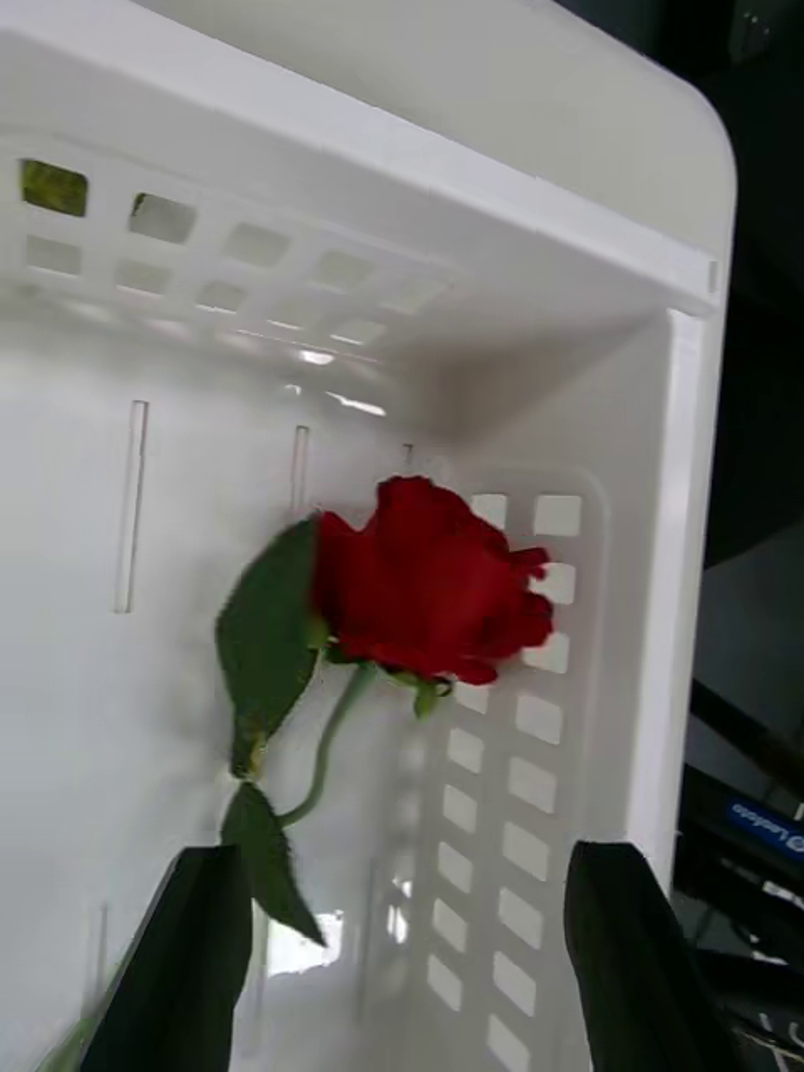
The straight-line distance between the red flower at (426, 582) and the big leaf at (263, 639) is 2.4 inches.
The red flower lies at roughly 8.2 inches from the camera.
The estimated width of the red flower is 2.7 inches.
